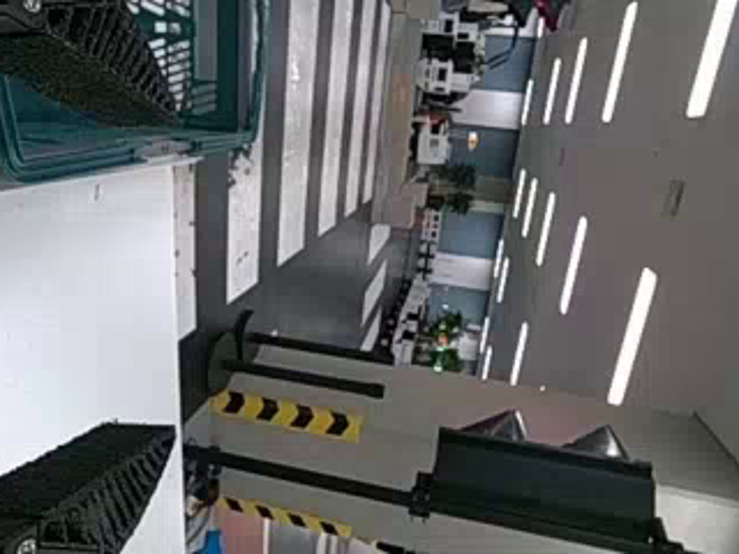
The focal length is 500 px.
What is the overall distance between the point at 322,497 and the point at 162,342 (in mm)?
2283

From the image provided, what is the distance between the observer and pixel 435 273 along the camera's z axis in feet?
46.939

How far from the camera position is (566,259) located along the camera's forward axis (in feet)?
22.224

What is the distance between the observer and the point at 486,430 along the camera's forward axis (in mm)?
1879

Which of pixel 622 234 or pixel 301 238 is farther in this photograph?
pixel 622 234

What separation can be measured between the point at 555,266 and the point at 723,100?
13.970 ft

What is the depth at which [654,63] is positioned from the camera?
4558 mm

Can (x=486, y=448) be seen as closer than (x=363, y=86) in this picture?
Yes

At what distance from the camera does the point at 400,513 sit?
260.3cm

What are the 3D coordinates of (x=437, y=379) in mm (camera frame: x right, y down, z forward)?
(423, 641, 3129)

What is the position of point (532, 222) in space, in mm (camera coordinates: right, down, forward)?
(3184, -1065, 9821)

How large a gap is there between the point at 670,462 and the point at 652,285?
175.1 centimetres

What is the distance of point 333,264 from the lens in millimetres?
5018

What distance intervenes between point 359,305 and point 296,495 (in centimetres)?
426.1

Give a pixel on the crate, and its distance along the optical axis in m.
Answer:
(3,137), 0.212 m

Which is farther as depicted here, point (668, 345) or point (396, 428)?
point (668, 345)

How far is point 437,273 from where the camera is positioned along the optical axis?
14.279 meters

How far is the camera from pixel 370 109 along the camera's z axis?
559.0cm
